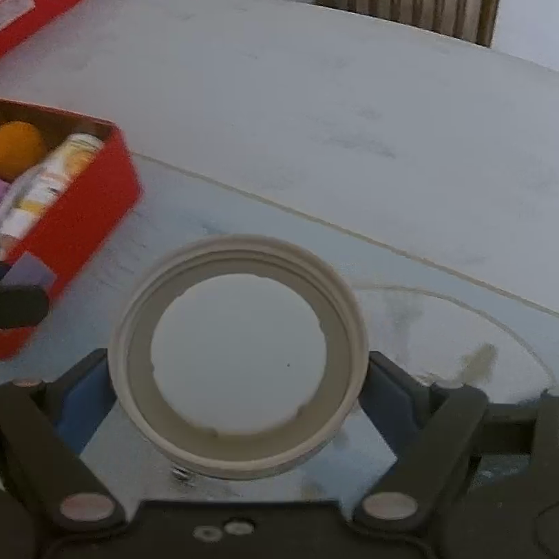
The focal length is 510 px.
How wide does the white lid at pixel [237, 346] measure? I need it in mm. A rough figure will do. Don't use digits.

sixty-two millimetres

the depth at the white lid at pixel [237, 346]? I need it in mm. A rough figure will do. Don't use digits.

one hundred thirty millimetres

